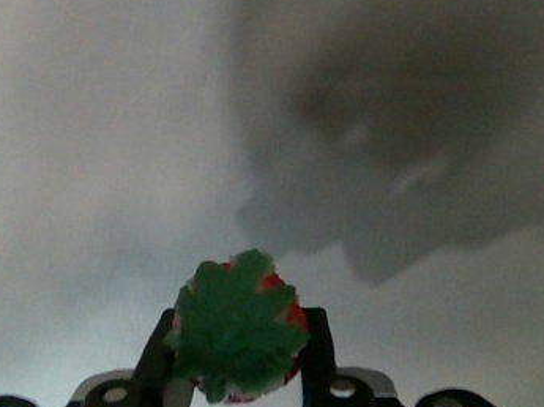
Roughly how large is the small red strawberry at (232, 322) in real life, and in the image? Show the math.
Real size ≈ 3.0 cm
Opposite edges: (212, 263), (258, 395)
Size in pixels = sqrt((258 - 212)^2 + (395 - 263)^2) = 140 px
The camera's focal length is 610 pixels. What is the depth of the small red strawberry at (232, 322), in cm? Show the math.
Depth = focal length * real size / size in pixels = 610 * 3.0 / 140 = 13.1 cm
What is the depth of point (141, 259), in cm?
20.0
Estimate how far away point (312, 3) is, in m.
0.138
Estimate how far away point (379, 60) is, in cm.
14.1
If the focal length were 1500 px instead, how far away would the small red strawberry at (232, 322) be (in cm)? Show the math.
Depth = focal length * real size / size in pixels = 1500 * 3.0 / 140 = 32.1 cm
